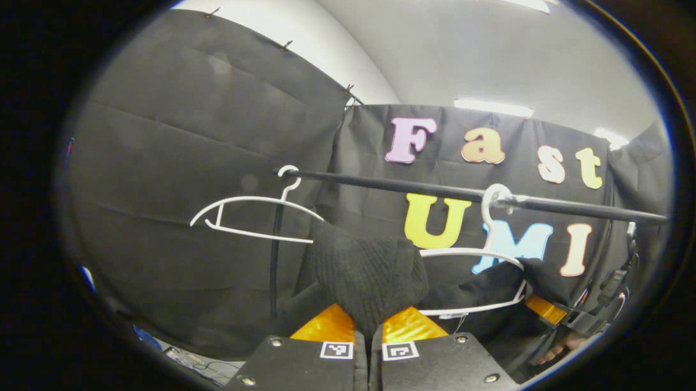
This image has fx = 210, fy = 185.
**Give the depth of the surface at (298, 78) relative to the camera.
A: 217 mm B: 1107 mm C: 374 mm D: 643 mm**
B: 1107 mm

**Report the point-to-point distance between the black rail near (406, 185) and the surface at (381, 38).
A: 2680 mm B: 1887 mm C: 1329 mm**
A: 2680 mm

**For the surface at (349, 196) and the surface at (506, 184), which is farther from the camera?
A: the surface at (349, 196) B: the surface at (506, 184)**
A: the surface at (349, 196)

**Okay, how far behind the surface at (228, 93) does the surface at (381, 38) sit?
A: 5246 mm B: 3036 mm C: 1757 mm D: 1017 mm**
D: 1017 mm

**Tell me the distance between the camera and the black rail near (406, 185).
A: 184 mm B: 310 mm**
B: 310 mm

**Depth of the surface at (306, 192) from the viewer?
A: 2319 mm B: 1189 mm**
B: 1189 mm

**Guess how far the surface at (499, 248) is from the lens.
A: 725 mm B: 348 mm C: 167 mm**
A: 725 mm

